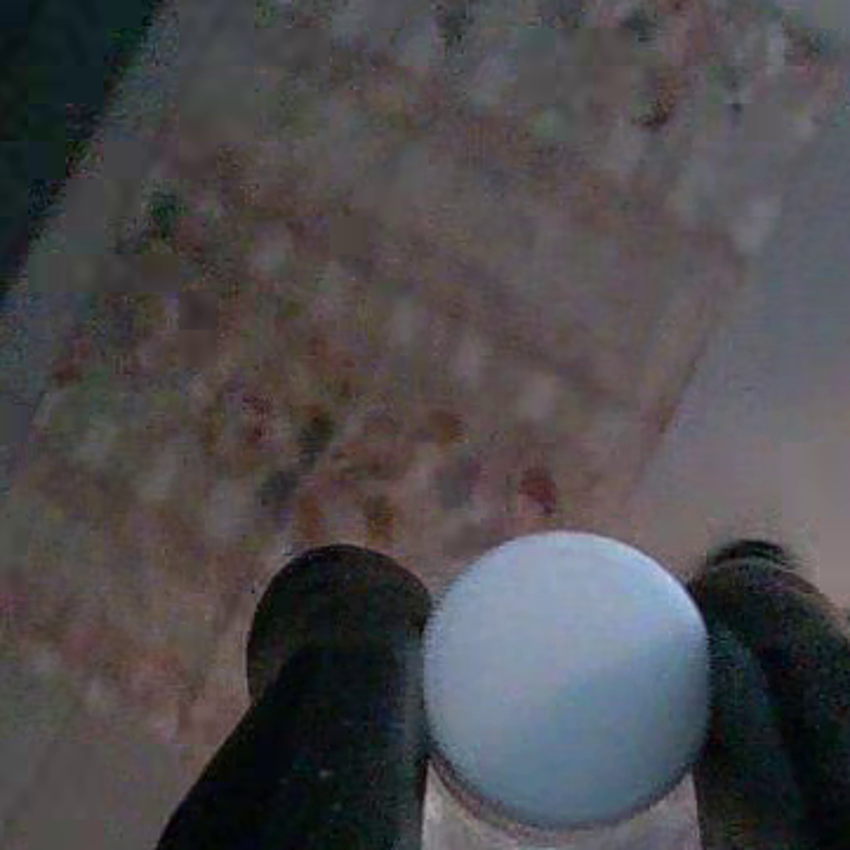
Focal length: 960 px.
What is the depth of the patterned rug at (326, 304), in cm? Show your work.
True size ≈ 41.0 cm
Edges: (136, 209), (643, 463)
Size in the image = √((643 - 136)² + (463 - 209)²) = 567 px
Distance from the camera = focal length × true size / size in the image = 960 × 41.0 / 567 = 69.4 cm
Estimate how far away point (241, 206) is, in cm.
69.0
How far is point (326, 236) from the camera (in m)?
0.687
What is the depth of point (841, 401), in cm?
66.6
